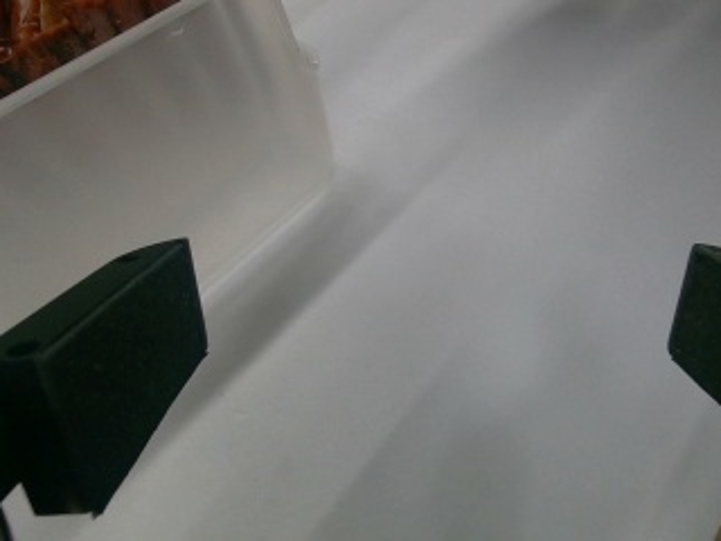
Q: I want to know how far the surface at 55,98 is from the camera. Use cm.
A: approx. 12.2 centimetres
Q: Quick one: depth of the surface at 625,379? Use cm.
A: approx. 13.6 centimetres
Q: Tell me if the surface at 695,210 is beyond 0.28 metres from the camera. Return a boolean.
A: false
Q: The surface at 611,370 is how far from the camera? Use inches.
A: approx. 5.5 inches
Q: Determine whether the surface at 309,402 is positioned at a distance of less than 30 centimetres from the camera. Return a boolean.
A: true
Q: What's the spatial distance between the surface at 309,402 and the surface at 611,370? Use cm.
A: approx. 9.3 centimetres
